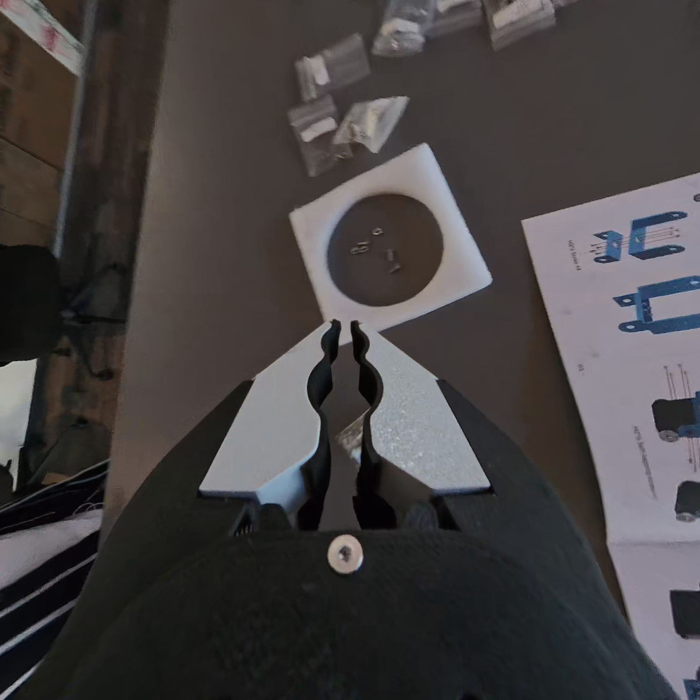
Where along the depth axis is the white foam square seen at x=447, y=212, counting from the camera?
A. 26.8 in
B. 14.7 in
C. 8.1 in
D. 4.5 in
C
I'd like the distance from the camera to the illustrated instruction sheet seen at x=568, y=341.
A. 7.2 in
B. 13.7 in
A
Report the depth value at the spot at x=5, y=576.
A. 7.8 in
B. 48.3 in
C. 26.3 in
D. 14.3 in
C
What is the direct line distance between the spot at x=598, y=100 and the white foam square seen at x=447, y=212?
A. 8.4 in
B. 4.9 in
B
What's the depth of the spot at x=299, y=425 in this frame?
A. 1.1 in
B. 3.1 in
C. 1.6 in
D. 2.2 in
B
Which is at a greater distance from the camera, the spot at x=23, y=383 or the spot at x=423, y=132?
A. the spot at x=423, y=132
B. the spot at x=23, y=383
B
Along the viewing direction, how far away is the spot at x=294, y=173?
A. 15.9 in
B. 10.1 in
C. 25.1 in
B
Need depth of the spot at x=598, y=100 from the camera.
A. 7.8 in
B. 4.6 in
A
